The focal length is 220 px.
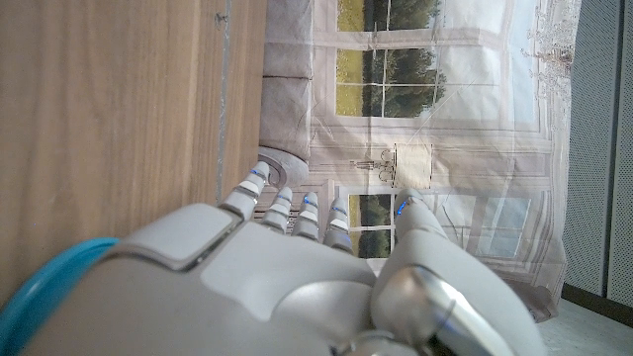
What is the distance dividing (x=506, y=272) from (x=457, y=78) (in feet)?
1.784

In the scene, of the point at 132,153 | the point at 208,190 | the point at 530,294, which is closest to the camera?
the point at 132,153

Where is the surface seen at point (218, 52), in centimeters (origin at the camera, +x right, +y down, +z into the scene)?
(-11.6, -14.0, 24.9)

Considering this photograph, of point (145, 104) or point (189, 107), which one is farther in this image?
point (189, 107)

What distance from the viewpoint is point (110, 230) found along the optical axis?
0.118 m

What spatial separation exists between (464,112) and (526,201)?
29.2 centimetres

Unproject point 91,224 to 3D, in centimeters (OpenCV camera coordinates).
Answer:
(-11.1, 1.7, 10.7)

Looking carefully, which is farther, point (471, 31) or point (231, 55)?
point (471, 31)

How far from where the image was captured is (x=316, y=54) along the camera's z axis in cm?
55.0

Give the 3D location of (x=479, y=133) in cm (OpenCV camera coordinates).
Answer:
(41.2, -12.7, 57.0)

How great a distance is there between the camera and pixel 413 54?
0.548 meters

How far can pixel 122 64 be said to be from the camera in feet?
0.390

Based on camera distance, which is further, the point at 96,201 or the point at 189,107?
the point at 189,107

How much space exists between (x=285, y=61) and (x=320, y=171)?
10.52 inches

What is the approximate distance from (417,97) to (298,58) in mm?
318

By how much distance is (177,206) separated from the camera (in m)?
0.184

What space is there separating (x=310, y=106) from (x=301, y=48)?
0.425 ft

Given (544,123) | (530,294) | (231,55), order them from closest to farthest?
1. (231,55)
2. (544,123)
3. (530,294)

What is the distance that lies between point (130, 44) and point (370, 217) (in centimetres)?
55.8

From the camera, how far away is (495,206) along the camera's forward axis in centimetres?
61.0

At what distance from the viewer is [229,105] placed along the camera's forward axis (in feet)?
0.995

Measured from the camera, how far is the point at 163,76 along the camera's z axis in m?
0.155

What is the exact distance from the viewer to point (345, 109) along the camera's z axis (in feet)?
1.855
